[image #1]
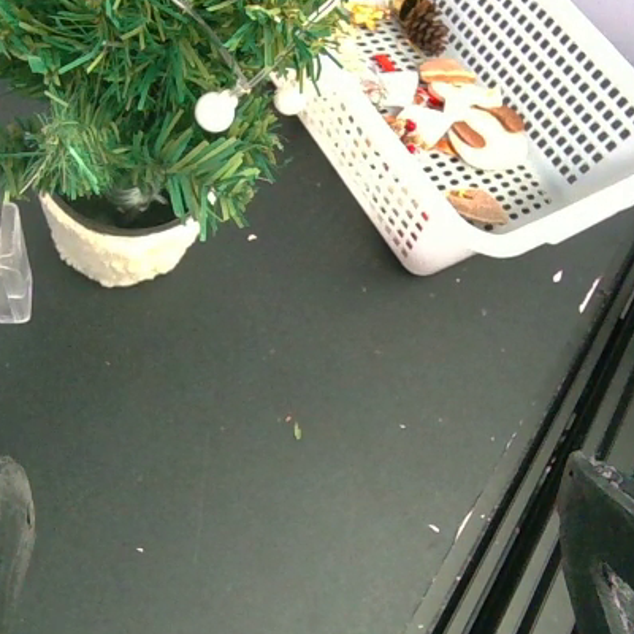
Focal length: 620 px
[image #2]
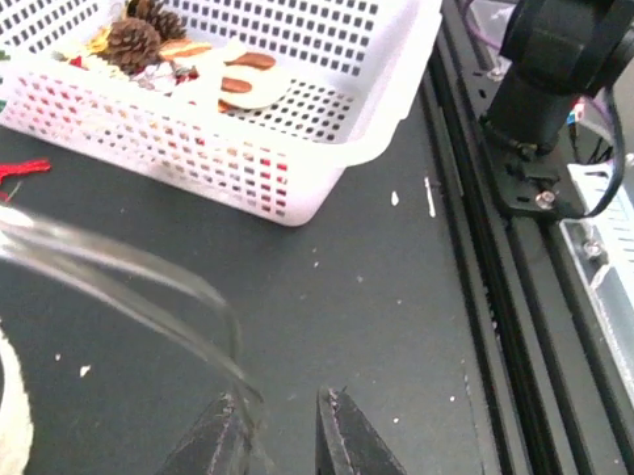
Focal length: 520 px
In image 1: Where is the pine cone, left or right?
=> right
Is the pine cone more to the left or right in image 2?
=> left
